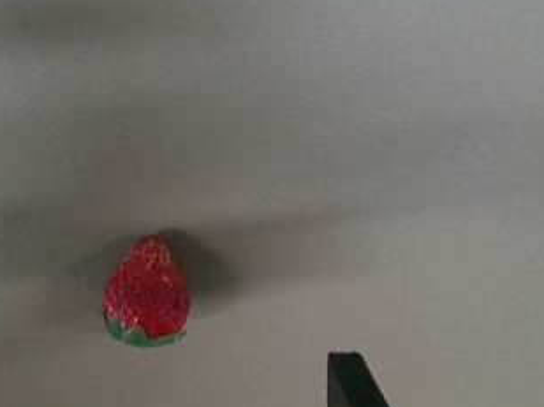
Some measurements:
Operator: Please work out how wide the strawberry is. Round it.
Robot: 0.03 m
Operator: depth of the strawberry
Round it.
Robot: 0.24 m
